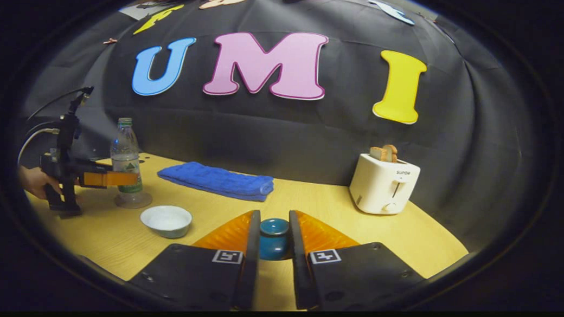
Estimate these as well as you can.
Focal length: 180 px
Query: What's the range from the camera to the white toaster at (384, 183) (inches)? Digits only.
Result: 13.0
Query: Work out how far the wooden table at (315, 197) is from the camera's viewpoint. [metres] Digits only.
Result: 0.488
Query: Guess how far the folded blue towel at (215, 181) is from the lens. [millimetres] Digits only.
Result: 490
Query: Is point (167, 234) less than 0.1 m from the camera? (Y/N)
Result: N
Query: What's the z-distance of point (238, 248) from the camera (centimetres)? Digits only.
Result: 8.2
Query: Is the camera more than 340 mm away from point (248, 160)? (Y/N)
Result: Y
